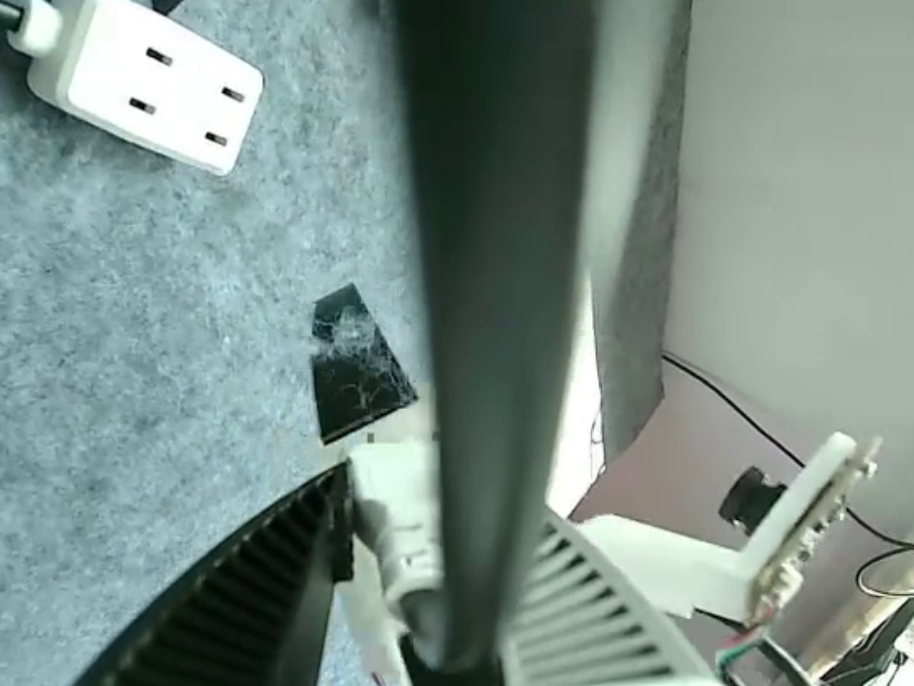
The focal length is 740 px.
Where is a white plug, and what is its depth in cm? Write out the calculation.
Location: (120, 66)
Opposite edges: (22, 20), (248, 126)
Size in the image = √((248 − 22)² + (126 − 20)²) = 250 px
True size ≈ 5.7 cm
Distance = focal length × true size ÷ size in the image = 740 × 5.7 ÷ 250 = 16.9 cm
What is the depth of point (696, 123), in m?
0.458
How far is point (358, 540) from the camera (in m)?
0.126
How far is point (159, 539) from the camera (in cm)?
27.4
